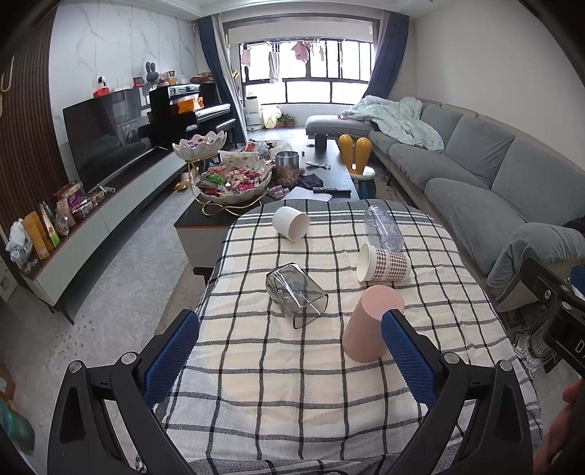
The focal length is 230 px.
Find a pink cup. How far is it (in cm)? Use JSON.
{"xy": [371, 323], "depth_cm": 24.3}
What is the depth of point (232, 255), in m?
0.484
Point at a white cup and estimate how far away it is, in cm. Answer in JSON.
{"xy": [291, 222], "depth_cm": 47.1}
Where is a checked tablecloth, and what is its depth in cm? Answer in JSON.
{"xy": [256, 365], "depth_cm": 29.5}
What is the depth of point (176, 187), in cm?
196.1
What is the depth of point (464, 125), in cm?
128.3
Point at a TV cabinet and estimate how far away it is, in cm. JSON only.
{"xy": [110, 204], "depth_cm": 114.1}
